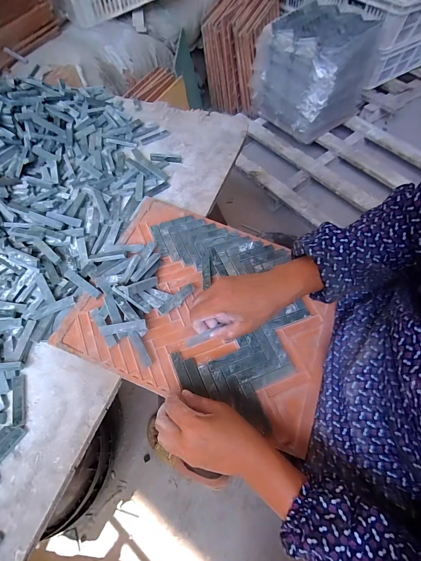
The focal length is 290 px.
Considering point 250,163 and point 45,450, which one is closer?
point 45,450

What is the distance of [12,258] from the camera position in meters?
0.436

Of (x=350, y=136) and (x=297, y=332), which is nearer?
(x=297, y=332)

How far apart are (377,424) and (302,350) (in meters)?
0.122

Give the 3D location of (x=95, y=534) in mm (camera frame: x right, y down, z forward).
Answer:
(-268, 591, 622)

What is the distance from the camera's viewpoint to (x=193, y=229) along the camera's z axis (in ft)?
1.618

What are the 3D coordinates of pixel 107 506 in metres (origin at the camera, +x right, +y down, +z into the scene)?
(-0.249, 0.546, 0.653)

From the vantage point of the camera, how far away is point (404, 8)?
1146mm

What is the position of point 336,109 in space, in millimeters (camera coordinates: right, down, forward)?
(469, -644, 1196)

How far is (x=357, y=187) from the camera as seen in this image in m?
1.089

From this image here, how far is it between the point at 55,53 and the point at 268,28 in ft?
2.399

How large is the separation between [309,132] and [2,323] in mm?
1208

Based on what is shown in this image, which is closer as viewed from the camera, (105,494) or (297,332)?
(297,332)

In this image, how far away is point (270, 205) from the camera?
3.629 ft

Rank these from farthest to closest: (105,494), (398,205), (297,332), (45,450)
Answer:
(105,494)
(297,332)
(398,205)
(45,450)

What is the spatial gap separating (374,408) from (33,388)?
41.7 centimetres

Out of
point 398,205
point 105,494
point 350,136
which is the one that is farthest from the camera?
point 350,136

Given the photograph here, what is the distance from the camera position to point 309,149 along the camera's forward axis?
4.063 ft

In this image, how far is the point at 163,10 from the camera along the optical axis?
118.5cm

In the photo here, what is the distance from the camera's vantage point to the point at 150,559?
608mm

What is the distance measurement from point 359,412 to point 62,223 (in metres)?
0.500

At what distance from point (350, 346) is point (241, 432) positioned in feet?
0.617

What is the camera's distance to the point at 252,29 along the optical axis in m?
1.239
